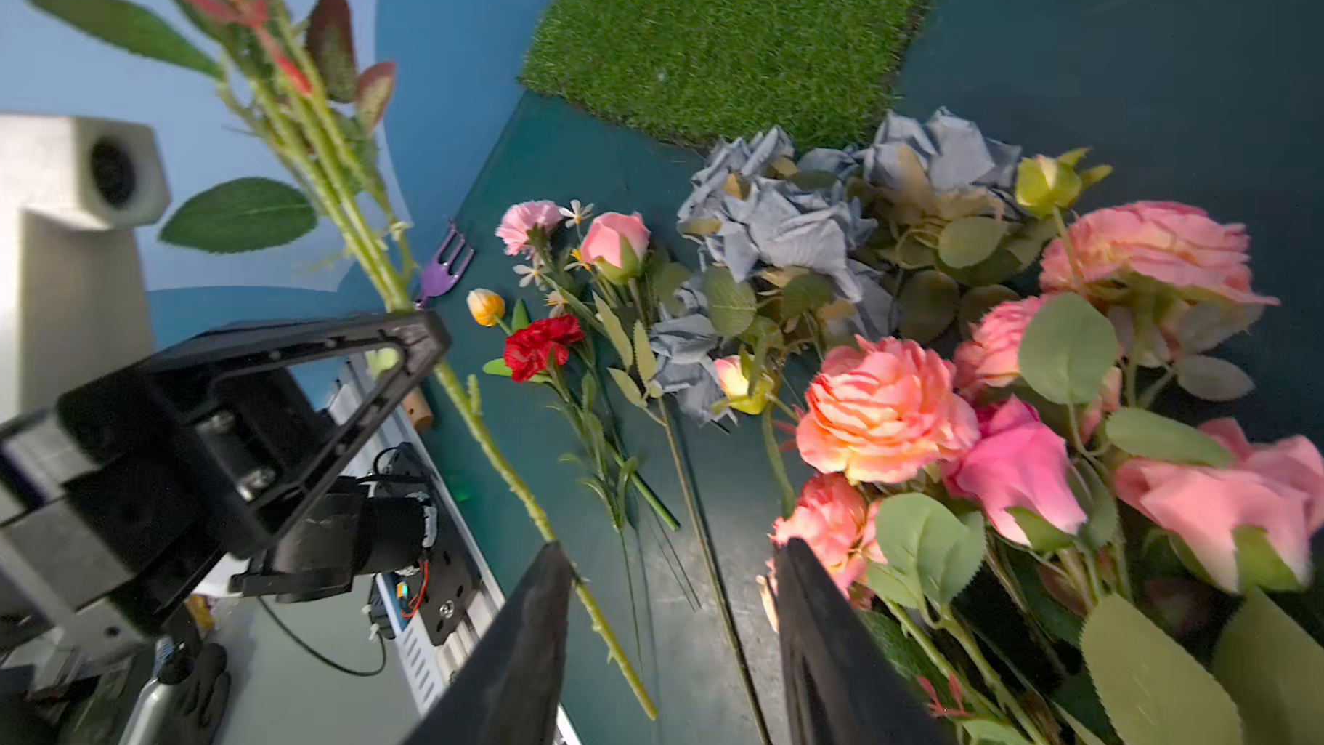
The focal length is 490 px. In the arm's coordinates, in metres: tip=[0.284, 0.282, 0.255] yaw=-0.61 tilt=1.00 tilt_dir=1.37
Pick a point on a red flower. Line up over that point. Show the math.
Red flower: pixel (539, 344)
Where the gripper would land: (864, 554)
Error right in the image ~ -0.259 m
Error up in the image ~ 0.149 m
Image right, in the arm's axes = (cos(yaw), sin(yaw)) = (cos(-0.61), sin(-0.61)) = (0.820, -0.573)
Image up, in the arm's axes = (-sin(yaw), cos(yaw)) = (0.573, 0.820)
Move = error right * image right + error up * image up = -0.259 * (0.820, -0.573) + 0.149 * (0.573, 0.820) = (-0.127, 0.271) m
Target = tip + move = (0.284, 0.282) + (-0.127, 0.271) = (0.157, 0.553) m
Length of the move = sqrt((-0.127)**2 + 0.271**2) = 0.299 m
Lined up to begin with (within 0.02 m)? 0.299 >= 0.02, so no
